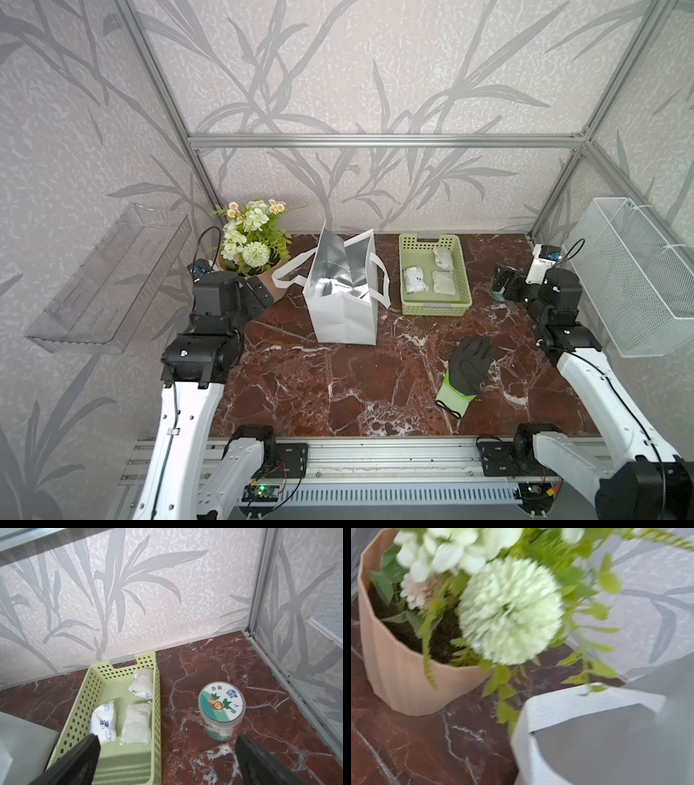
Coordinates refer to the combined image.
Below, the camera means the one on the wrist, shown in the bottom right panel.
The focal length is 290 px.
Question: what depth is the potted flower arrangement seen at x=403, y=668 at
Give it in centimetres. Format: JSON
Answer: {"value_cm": 26.7}

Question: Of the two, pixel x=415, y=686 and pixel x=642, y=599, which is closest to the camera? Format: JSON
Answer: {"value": "pixel x=415, y=686"}

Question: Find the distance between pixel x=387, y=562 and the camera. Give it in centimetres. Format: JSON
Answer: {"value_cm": 28.5}

